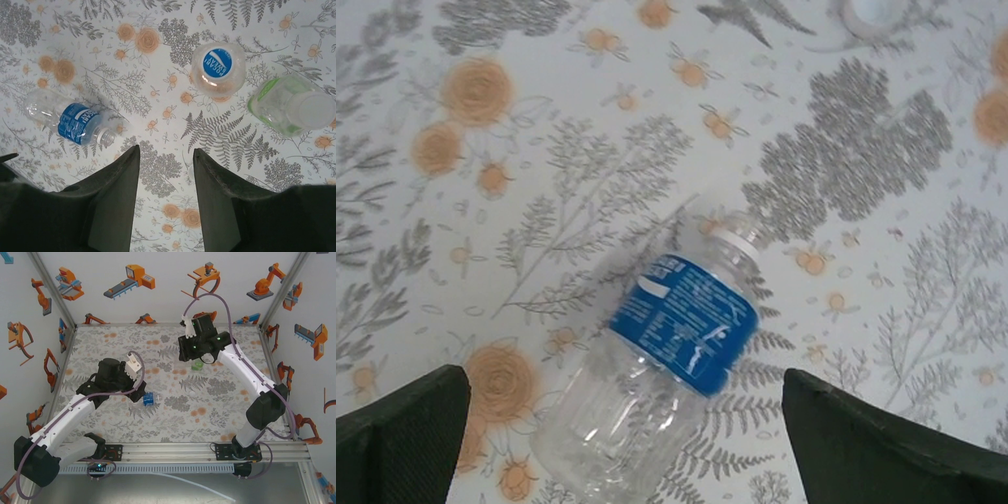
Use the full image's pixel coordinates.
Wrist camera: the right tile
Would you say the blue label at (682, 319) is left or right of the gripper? right
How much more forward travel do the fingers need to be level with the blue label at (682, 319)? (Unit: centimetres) 6.6 centimeters
